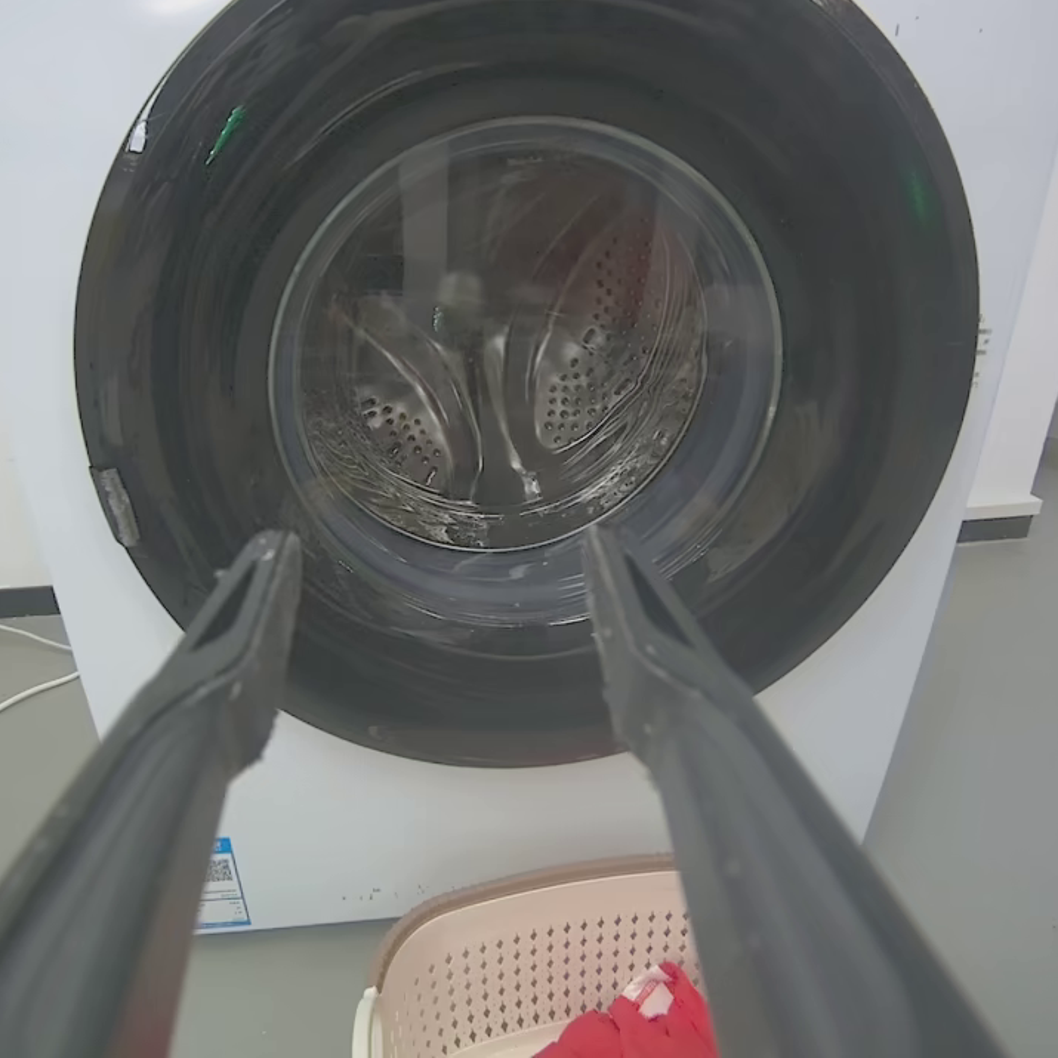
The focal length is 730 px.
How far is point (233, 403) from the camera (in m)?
0.425
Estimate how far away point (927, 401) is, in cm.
41.1
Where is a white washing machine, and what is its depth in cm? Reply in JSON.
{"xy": [497, 271], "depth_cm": 44.8}
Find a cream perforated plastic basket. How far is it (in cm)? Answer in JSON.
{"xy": [517, 952], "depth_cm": 54.0}
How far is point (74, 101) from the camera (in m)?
0.358
